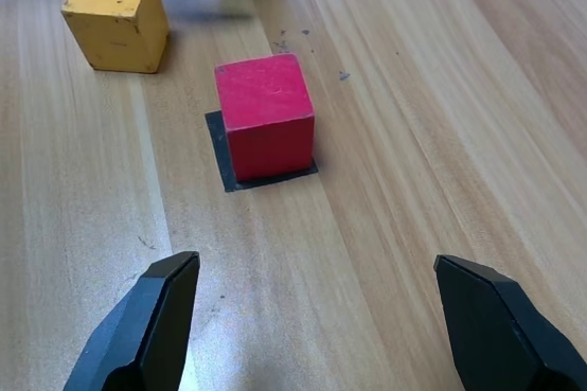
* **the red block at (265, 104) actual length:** 56 millimeters
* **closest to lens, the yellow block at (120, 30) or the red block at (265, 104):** the red block
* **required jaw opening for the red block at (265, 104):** 40 millimeters
